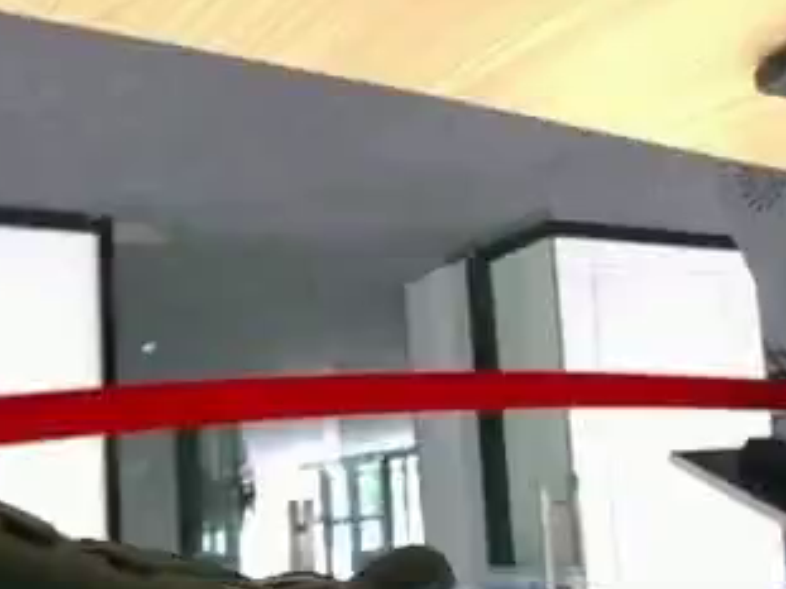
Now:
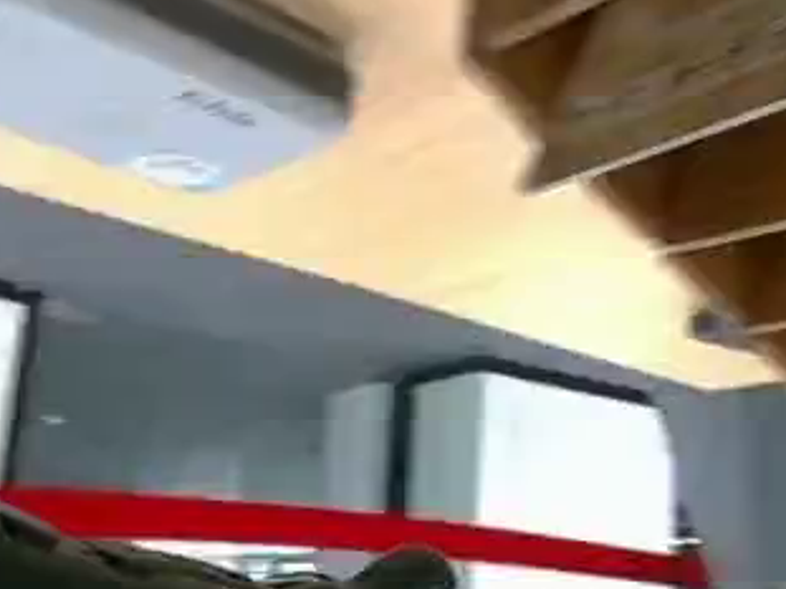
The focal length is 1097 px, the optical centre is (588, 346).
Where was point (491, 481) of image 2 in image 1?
[577, 346]
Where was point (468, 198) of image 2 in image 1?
out of view
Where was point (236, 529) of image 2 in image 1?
[329, 403]
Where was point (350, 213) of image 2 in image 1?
out of view
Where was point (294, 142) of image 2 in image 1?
out of view
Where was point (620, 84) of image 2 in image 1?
out of view
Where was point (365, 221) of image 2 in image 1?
out of view
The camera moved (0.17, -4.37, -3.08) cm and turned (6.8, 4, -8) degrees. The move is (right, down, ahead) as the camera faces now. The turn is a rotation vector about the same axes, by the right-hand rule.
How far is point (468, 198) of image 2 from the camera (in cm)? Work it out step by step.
In image 1: out of view, so can't triangulate
Depth ≈ 43.3 cm
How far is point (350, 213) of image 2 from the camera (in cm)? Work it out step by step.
In image 1: out of view, so can't triangulate
Depth ≈ 45.2 cm
